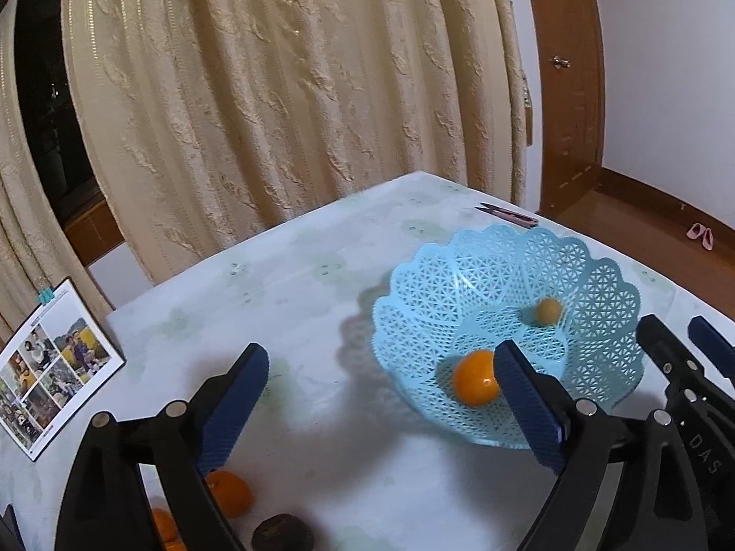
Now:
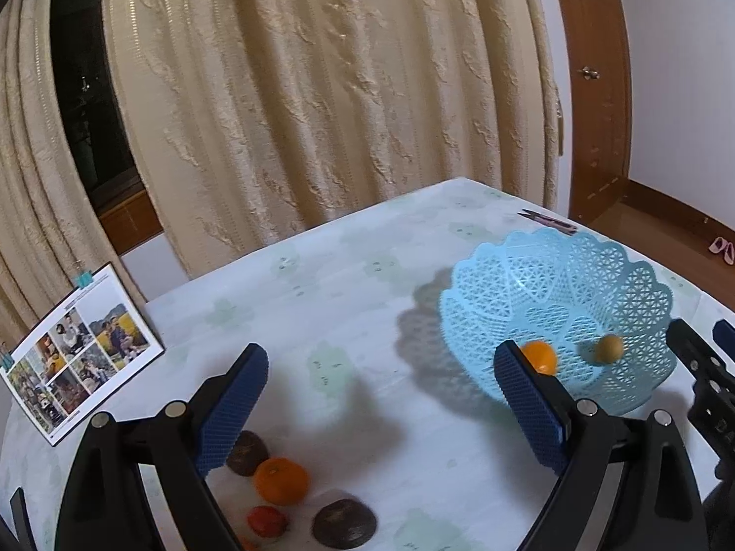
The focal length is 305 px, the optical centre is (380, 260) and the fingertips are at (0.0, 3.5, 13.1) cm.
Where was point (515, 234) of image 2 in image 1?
[464, 233]
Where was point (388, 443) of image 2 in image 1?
[326, 457]
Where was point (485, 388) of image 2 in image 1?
[422, 403]
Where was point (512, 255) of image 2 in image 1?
[460, 254]
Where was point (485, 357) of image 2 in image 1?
[427, 368]
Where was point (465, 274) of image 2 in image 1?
[406, 278]
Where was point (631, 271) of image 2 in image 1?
[593, 269]
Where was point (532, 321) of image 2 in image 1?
[483, 326]
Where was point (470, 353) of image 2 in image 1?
[409, 364]
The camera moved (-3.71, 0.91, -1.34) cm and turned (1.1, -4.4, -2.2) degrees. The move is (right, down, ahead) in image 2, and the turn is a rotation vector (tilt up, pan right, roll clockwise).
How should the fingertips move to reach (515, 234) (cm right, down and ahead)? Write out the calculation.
Same point in image 1: (464, 233)
Lens distortion: too large to triangulate
Depth by eye ≈ 29.3 cm
Right of the camera ≈ 14.0 cm
Down from the camera ≈ -2.7 cm
From the fingertips = (right, down, depth) - fingertips = (14.0, -2.7, 29.3) - (0.0, 3.5, 13.1) = (14.0, -6.2, 16.2) cm
Between the fingers? no
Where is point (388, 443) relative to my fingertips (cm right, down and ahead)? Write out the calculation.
Same point in image 1: (326, 457)
Lens distortion: too large to triangulate
Depth by eye ≈ 20.0 cm
Right of the camera ≈ 0.6 cm
Down from the camera ≈ 13.8 cm
From the fingertips = (right, down, depth) - fingertips = (0.6, 13.8, 20.0) - (0.0, 3.5, 13.1) = (0.6, 10.3, 6.9) cm
Between the fingers? no
